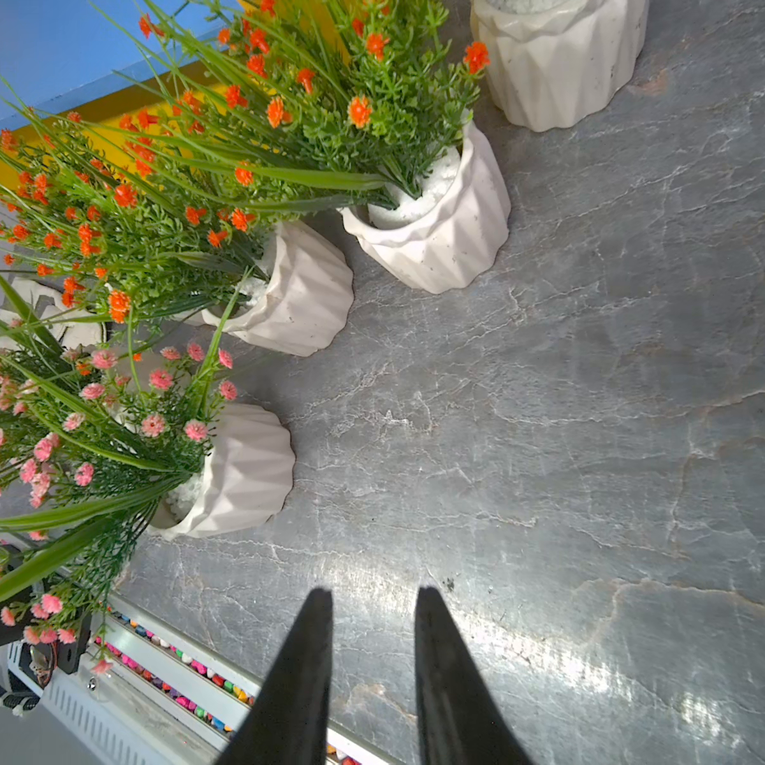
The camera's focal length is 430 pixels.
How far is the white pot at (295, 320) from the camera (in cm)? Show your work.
Physical span ≈ 8.0 cm
Edge pixels: (271, 349), (328, 242)
Span in pixels = sqrt((328 - 271)^2 + (349 - 242)^2) = 121 px
Distance = focal length * physical span / span in pixels = 430 * 8.0 / 121 = 28.4 cm
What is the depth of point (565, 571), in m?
0.237
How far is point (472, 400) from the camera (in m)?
0.275
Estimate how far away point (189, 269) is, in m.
0.222
